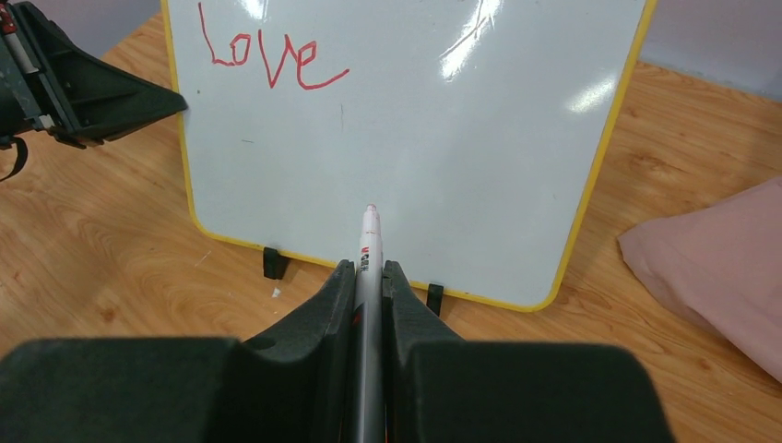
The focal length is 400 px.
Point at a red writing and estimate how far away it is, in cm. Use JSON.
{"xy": [302, 55], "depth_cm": 29.8}
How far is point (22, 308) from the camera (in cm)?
40.8
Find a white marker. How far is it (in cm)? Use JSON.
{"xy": [365, 314], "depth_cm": 11.3}
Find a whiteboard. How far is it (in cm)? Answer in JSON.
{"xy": [424, 108], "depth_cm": 28.3}
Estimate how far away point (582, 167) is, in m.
0.267
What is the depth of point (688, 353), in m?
0.332
